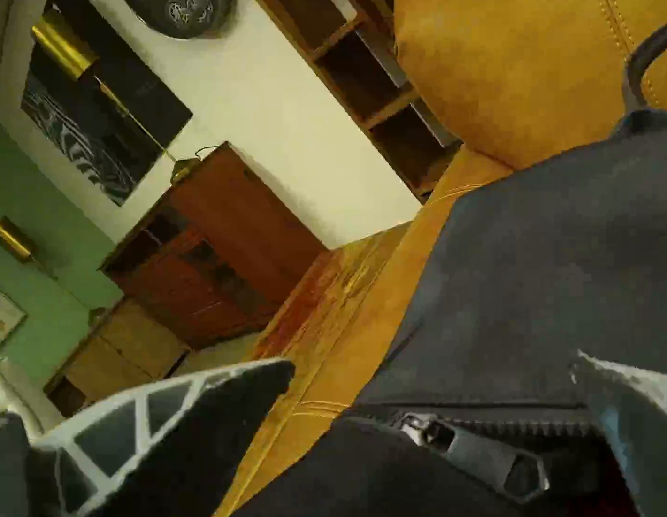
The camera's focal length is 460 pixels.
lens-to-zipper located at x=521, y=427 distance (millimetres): 112
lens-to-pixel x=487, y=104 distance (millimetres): 456
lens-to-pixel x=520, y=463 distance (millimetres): 114
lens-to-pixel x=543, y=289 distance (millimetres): 124
